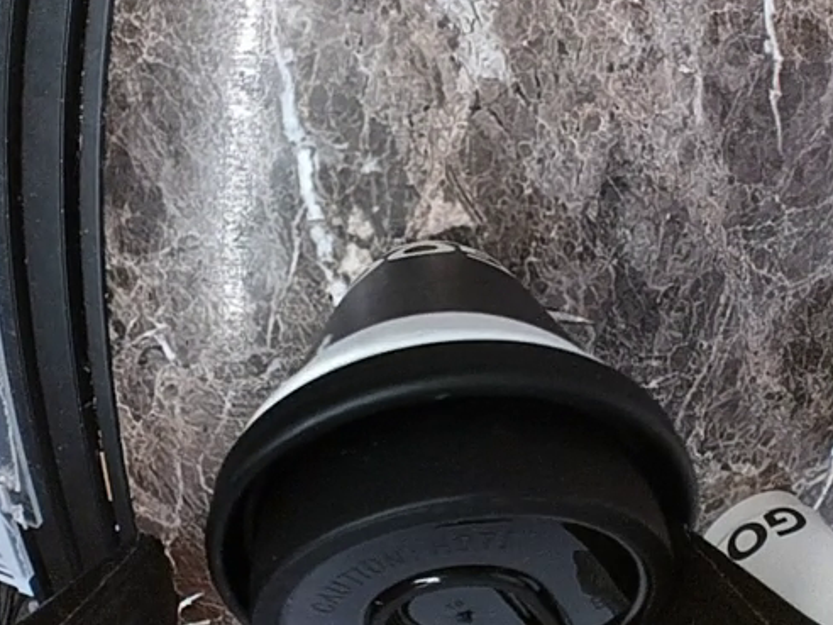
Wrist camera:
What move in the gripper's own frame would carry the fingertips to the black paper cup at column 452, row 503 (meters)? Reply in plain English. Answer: 0.005 metres right, 0.033 metres up and 0.013 metres back from the fingertips.
